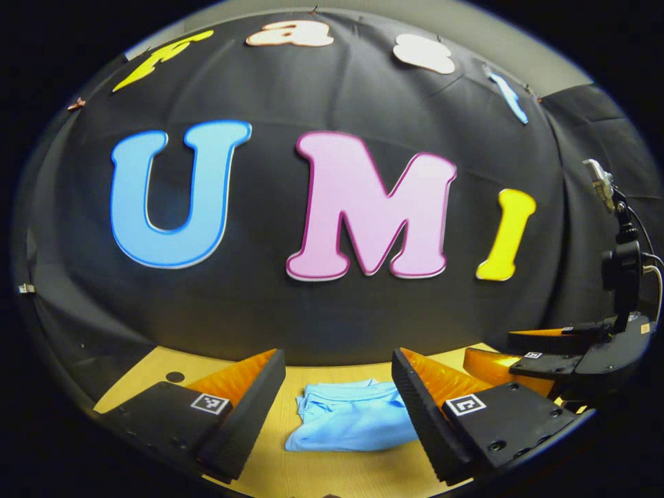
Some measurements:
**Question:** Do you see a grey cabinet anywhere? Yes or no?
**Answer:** no

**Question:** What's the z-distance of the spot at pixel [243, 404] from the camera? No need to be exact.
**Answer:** Maybe 6 centimeters.

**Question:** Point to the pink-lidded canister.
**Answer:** The camera can't see the pink-lidded canister from here.

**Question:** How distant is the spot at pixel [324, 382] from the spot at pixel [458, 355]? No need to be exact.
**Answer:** 43 centimeters or so.

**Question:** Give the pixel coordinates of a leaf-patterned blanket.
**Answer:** I don't see a leaf-patterned blanket.

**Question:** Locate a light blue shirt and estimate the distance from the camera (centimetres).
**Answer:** [351, 417], 33 centimeters

